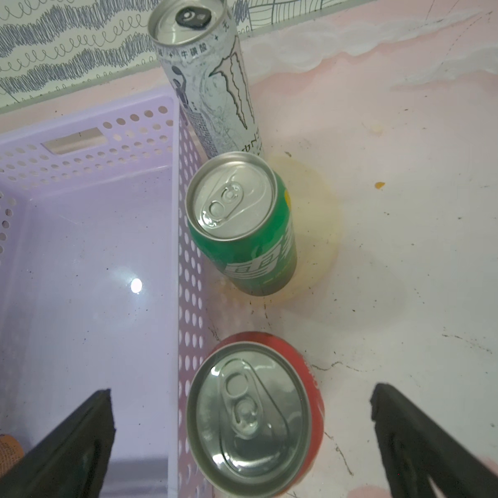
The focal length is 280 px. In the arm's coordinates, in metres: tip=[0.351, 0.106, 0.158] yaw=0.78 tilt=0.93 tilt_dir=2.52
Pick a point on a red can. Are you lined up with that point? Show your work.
Red can: at (254, 401)
Spot straight below the gripper: (256, 399)
Gap right in the image ≈ -0.001 m
Gap up in the image ≈ -0.001 m
Image right, in the arm's axes = (cos(yaw), sin(yaw)) = (cos(0.78), sin(0.78)) = (0.711, 0.703)
Image up, in the arm's axes = (-sin(yaw), cos(yaw)) = (-0.703, 0.711)
Move = gap right · image right + gap up · image up = -0.001 · (0.711, 0.703) + (-0.001) · (-0.703, 0.711) = (0.000, -0.001) m
Goal = tip + move = (0.351, 0.106) + (0.000, -0.001) = (0.351, 0.105) m
Distance to move = √(0.000² + (-0.001)²) = 0.001 m
Lined up (within 0.02 m)? 0.001 < 0.02, so yes
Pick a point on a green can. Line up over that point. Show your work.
Green can: at (237, 194)
Spot straight below the gripper: (256, 399)
Gap right in the image ≈ -0.008 m
Gap up in the image ≈ 0.095 m
Image right, in the arm's axes = (cos(yaw), sin(yaw)) = (cos(0.78), sin(0.78)) = (0.711, 0.703)
Image up, in the arm's axes = (-sin(yaw), cos(yaw)) = (-0.703, 0.711)
Move = gap right · image right + gap up · image up = -0.008 · (0.711, 0.703) + 0.095 · (-0.703, 0.711) = (-0.072, 0.062) m
Goal = tip + move = (0.351, 0.106) + (-0.072, 0.062) = (0.279, 0.168) m
Distance to move = √((-0.072)² + 0.062²) = 0.095 m
Lined up before moving (within 0.02 m)? 0.095 ≥ 0.02, so no
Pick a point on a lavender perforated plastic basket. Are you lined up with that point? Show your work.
Lavender perforated plastic basket: at (52, 303)
Spot straight below the gripper: (256, 399)
Gap right in the image ≈ -0.239 m
Gap up in the image ≈ 0.077 m
Image right, in the arm's axes = (cos(yaw), sin(yaw)) = (cos(0.78), sin(0.78)) = (0.711, 0.703)
Image up, in the arm's axes = (-sin(yaw), cos(yaw)) = (-0.703, 0.711)
Move = gap right · image right + gap up · image up = -0.239 · (0.711, 0.703) + 0.077 · (-0.703, 0.711) = (-0.224, -0.113) m
Goal = tip + move = (0.351, 0.106) + (-0.224, -0.113) = (0.127, -0.007) m
Distance to move = √((-0.224)² + (-0.113)²) = 0.251 m
Lined up (within 0.02 m)? 0.251 ≥ 0.02, so no
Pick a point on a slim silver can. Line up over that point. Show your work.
Slim silver can: at (190, 26)
Spot straight below the gripper: (256, 399)
Gap right in the image ≈ -0.031 m
Gap up in the image ≈ 0.194 m
Image right, in the arm's axes = (cos(yaw), sin(yaw)) = (cos(0.78), sin(0.78)) = (0.711, 0.703)
Image up, in the arm's axes = (-sin(yaw), cos(yaw)) = (-0.703, 0.711)
Move = gap right · image right + gap up · image up = -0.031 · (0.711, 0.703) + 0.194 · (-0.703, 0.711) = (-0.158, 0.116) m
Goal = tip + move = (0.351, 0.106) + (-0.158, 0.116) = (0.193, 0.222) m
Distance to move = √((-0.158)² + 0.116²) = 0.196 m
Lined up before moving (within 0.02 m)? 0.196 ≥ 0.02, so no
